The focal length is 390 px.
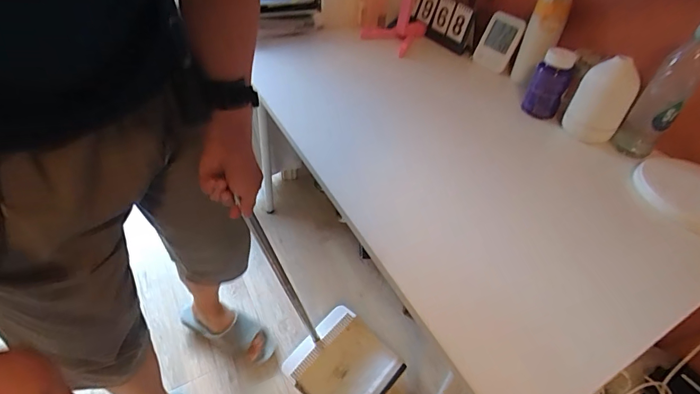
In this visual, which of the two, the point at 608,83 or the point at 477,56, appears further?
the point at 477,56

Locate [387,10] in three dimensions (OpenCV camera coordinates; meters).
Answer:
(0.102, -0.507, 1.049)

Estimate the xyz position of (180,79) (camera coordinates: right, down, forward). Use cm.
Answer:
(-20.6, -14.4, 48.5)

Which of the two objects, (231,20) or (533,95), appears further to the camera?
(533,95)

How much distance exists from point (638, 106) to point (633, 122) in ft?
0.101

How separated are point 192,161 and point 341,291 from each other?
0.787 m

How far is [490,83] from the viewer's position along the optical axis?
917 mm

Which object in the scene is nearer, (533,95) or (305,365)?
(533,95)

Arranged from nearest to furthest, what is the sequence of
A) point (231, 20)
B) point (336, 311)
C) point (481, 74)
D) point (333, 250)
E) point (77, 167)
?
point (231, 20)
point (77, 167)
point (481, 74)
point (336, 311)
point (333, 250)

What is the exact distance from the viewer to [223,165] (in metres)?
0.558

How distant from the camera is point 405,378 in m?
1.141

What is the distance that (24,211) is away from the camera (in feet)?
1.592

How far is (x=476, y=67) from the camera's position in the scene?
37.52 inches

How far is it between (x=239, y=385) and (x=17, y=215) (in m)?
0.789

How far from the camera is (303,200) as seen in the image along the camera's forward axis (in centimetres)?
150.5

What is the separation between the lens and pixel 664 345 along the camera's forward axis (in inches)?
27.22

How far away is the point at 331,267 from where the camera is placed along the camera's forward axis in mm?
1358

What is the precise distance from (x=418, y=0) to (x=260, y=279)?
3.253 feet

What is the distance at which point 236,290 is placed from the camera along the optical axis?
132.5 cm

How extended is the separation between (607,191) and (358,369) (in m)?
0.736

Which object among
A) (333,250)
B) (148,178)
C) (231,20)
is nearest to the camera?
(231,20)

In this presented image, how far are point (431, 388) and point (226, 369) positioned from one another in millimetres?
573

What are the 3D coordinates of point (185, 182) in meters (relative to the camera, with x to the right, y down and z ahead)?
(-0.280, -0.025, 0.683)
